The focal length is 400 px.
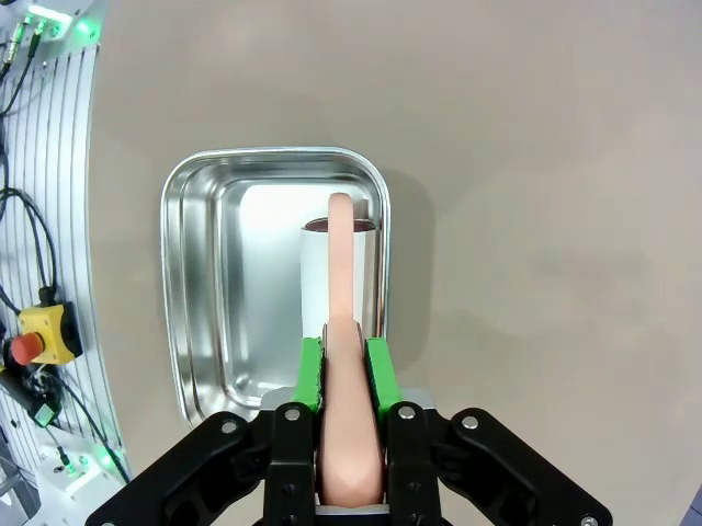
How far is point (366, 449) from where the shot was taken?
0.322 feet

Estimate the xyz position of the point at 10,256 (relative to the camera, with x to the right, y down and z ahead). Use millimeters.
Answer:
(-539, -22, 464)

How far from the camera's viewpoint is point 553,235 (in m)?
0.236

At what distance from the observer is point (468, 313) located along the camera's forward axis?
25.2cm

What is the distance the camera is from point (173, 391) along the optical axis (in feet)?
0.960

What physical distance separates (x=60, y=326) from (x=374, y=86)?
0.487m

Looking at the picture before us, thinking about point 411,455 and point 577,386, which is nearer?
point 411,455

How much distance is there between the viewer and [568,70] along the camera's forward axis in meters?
0.215

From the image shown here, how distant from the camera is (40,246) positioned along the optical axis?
0.450m

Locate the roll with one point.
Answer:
(319, 275)

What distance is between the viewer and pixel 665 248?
8.81 inches

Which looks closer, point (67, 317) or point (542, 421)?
point (542, 421)

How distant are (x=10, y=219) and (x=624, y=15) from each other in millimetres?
780

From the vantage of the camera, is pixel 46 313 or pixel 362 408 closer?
pixel 362 408

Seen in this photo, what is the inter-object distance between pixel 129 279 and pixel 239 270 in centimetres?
9.9

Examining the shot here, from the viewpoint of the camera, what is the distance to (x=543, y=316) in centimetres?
24.5

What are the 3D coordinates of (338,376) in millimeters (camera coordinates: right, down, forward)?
(-4, 35, 128)

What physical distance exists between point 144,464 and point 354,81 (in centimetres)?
37.4

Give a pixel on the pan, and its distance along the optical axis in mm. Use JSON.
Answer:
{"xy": [199, 275], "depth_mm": 247}
